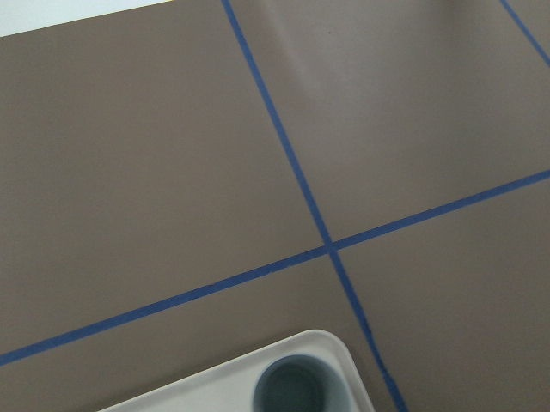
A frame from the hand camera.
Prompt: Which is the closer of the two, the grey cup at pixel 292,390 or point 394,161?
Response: The grey cup at pixel 292,390 sits closer.

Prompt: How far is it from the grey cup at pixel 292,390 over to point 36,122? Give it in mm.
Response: The distance is about 417 millimetres.

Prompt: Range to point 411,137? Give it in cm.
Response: Depth: 49.3 centimetres.

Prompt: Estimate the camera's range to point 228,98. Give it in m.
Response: It's 0.498 metres away.

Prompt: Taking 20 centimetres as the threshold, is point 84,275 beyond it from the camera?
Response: yes

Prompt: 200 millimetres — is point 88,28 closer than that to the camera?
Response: no

